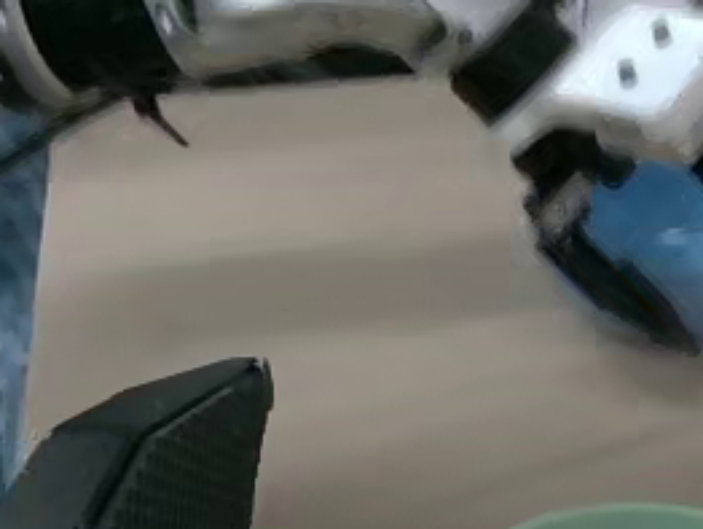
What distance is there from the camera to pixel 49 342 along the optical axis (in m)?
0.51

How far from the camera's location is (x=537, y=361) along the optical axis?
1.502 feet

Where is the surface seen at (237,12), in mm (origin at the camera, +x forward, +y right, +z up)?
(337, -34, 77)

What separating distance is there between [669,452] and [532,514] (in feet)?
0.21

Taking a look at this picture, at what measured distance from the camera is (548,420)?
16.74 inches

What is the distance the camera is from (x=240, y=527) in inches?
3.76

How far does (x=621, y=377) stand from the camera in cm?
44.4

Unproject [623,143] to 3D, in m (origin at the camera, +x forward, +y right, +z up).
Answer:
(0.345, 0.091, 0.040)

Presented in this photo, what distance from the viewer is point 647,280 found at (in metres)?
0.43

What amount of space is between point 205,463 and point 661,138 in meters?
0.27

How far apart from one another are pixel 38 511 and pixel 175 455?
0.01 m

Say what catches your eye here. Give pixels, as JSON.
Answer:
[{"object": "blue bowl", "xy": [690, 253]}]

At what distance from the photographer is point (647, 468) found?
39.5 cm

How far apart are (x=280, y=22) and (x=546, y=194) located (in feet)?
0.37

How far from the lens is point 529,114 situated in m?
0.36
